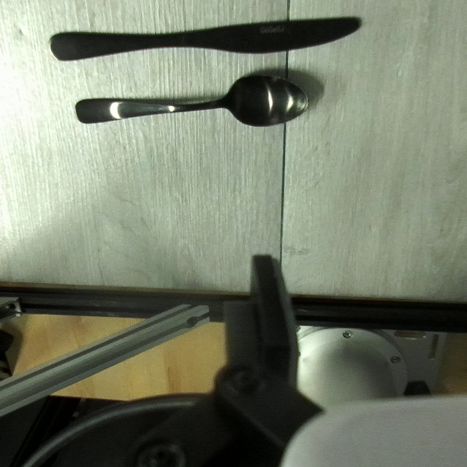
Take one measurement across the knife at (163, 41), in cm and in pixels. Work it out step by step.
Actual size ≈ 23.6 cm
Edges: (51, 48), (352, 32)
Apparent size = sqrt((352 - 51)^2 + (48 - 32)^2) = 301 px
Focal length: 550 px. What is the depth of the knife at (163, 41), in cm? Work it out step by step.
Depth = focal length * actual size / apparent size = 550 * 23.6 / 301 = 43.1 cm
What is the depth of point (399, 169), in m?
0.454
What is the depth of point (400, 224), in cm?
48.0
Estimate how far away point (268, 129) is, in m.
0.453
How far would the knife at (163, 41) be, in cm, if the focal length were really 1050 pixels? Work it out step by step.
Depth = focal length * actual size / apparent size = 1050 * 23.6 / 301 = 82.3 cm
